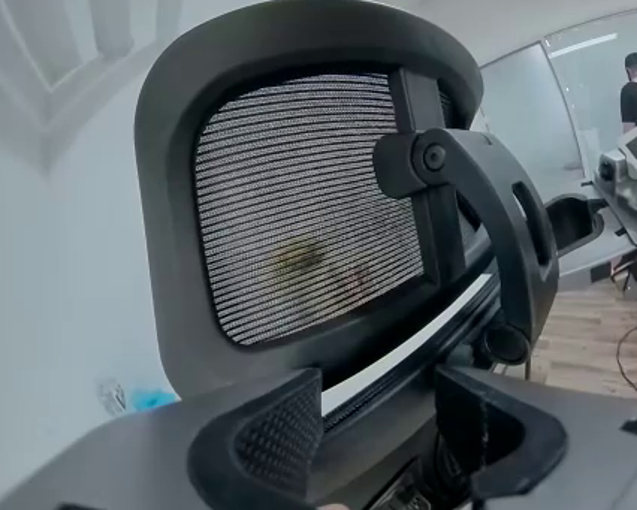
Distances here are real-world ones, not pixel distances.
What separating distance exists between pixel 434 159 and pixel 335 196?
50 millimetres

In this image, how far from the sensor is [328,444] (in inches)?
2.98

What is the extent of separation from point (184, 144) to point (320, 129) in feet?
0.20

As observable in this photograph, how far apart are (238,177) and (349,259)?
0.06 meters

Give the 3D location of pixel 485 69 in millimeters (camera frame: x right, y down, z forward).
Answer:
(1640, -2013, 1532)

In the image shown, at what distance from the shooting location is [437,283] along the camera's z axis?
10.8 cm

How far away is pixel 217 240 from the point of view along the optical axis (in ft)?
0.32

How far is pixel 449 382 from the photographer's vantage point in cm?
6.7

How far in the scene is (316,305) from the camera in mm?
105

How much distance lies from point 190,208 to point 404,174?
9.6cm

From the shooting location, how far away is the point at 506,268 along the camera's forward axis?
0.257ft

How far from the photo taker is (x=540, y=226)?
81mm

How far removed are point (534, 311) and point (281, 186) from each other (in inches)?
5.22

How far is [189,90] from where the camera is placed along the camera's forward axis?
7.8 cm

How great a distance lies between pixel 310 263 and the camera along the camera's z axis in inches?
4.12

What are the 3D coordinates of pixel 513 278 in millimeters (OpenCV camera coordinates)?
(86, 12, 76)

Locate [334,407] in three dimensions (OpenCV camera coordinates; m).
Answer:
(0.004, 0.063, 0.084)

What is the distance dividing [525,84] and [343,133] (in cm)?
280.0
